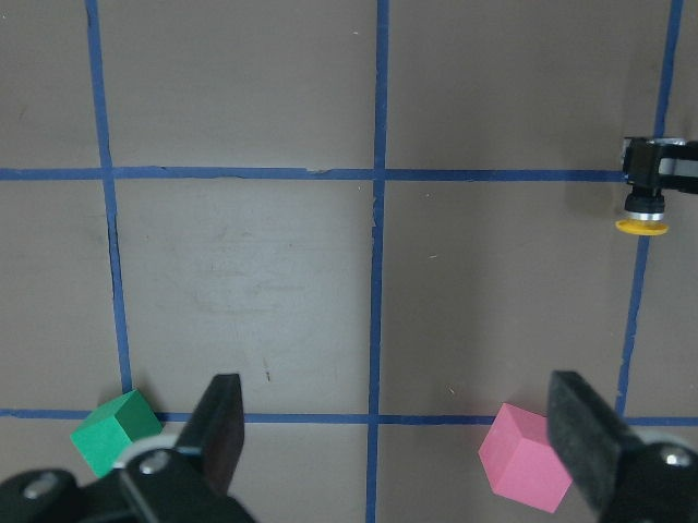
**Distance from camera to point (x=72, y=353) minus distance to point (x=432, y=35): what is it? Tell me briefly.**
The depth gap between point (x=432, y=35) and the farther point (x=72, y=353) is 2.6 in.

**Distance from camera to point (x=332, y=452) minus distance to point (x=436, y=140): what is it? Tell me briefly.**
The depth gap between point (x=436, y=140) and the farther point (x=332, y=452) is 2.7 in.

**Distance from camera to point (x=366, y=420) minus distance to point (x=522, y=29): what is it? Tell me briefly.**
The depth gap between point (x=522, y=29) and the farther point (x=366, y=420) is 3.2 in.

